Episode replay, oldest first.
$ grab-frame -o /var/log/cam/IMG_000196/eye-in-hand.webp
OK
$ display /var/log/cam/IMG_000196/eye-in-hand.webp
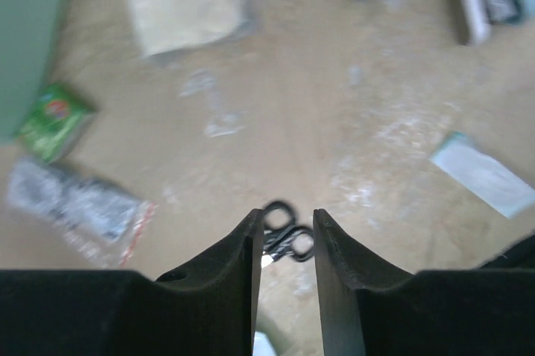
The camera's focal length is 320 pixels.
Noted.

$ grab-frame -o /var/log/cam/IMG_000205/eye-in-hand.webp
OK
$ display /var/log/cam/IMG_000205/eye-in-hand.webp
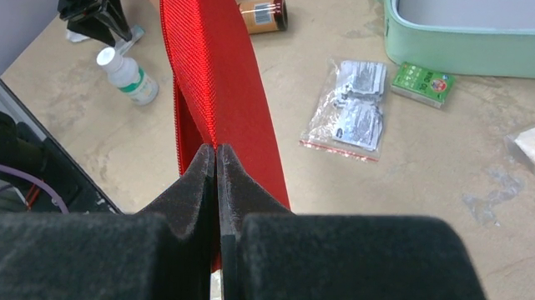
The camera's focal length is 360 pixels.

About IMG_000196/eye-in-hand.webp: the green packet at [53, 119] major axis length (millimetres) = 61
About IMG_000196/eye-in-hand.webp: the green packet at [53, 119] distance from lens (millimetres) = 256
